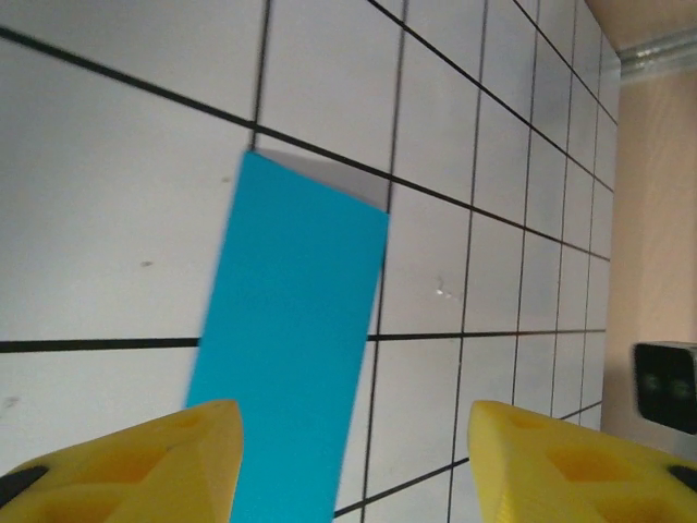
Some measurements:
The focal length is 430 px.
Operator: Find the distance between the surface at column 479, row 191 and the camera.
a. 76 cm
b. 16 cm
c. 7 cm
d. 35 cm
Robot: d.
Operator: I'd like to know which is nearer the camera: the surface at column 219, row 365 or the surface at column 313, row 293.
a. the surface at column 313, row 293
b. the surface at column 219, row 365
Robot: b.
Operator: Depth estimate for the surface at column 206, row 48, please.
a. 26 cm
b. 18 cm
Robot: b.
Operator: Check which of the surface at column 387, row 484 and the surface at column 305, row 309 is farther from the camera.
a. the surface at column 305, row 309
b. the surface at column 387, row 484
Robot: b.
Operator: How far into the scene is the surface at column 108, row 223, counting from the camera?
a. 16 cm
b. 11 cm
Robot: a.
